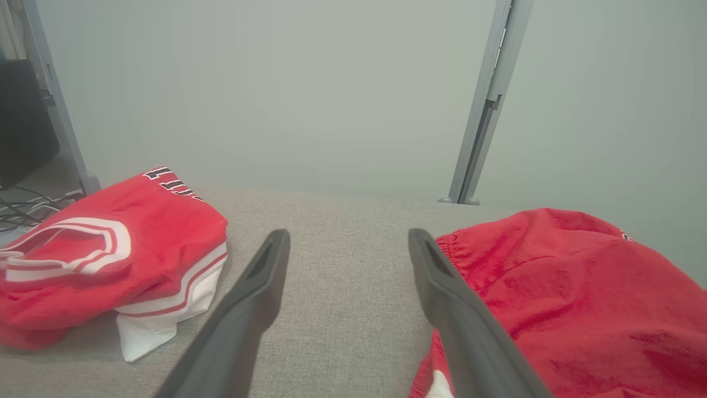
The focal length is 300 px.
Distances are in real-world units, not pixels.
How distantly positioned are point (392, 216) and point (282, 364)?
9.55 inches

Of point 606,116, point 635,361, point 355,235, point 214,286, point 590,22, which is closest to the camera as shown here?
point 635,361

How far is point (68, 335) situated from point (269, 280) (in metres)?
0.241

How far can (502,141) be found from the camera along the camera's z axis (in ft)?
2.409

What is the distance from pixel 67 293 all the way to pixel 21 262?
4.3 cm

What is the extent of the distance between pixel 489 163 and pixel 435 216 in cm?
43.8

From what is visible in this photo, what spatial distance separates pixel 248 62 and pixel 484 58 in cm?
51.0

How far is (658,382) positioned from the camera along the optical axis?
0.559 ft

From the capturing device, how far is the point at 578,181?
77.7 cm

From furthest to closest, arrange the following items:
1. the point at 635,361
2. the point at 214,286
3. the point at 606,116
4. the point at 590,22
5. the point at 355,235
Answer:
the point at 606,116
the point at 590,22
the point at 355,235
the point at 214,286
the point at 635,361

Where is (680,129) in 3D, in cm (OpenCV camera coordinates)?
(81.1, -17.4, 70.3)

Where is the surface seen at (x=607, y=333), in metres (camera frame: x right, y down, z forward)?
(0.165, 0.088, 0.189)

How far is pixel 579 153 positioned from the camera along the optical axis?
2.434 ft

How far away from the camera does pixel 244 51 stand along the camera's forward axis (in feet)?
2.069

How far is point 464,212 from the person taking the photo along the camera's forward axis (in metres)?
0.431

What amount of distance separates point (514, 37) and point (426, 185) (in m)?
0.379

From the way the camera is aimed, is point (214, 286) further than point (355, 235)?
No

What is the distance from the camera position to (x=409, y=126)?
0.711 meters

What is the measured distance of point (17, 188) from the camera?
1173 millimetres

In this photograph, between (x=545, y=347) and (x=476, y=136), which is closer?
(x=545, y=347)

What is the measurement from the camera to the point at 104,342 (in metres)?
0.209

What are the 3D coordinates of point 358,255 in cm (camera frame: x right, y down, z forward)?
(0.6, 6.0, 31.6)

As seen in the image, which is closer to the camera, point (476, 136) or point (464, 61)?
point (464, 61)
